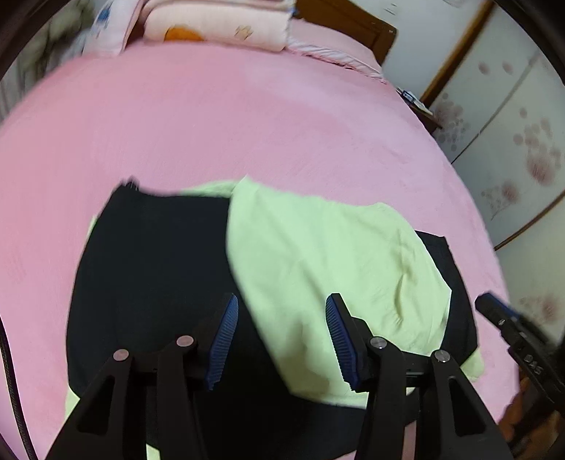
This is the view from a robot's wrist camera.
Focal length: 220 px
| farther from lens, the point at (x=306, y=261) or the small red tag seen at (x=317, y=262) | Not in the image |
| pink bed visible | 1 |
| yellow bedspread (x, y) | No yellow bedspread in view |
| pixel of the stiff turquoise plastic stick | Not in the image |
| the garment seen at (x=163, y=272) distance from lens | 18.3 centimeters |
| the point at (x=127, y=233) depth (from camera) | 18.8 centimeters |
